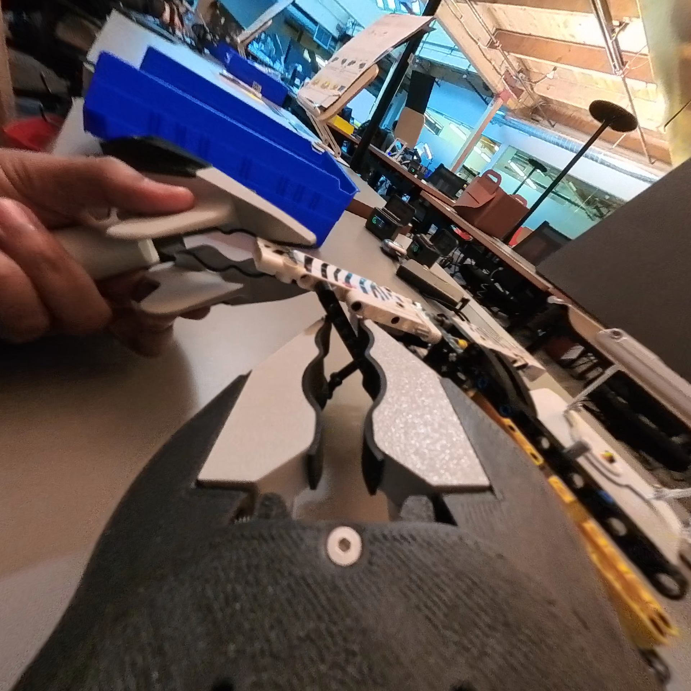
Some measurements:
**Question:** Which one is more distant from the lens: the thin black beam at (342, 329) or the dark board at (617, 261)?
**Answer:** The dark board is further.

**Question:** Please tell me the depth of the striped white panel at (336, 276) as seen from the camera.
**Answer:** That's 0.140 meters.

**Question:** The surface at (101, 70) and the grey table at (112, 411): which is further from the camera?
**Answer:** It would be the surface at (101, 70).

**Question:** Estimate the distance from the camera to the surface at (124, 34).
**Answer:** Around 0.775 meters.

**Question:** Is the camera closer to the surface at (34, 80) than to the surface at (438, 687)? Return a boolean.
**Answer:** False

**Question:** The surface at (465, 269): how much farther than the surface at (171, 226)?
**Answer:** 2.034 meters.

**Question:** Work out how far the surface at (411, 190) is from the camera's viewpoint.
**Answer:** About 2.389 meters.

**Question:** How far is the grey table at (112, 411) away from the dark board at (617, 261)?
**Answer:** Close to 0.530 meters.

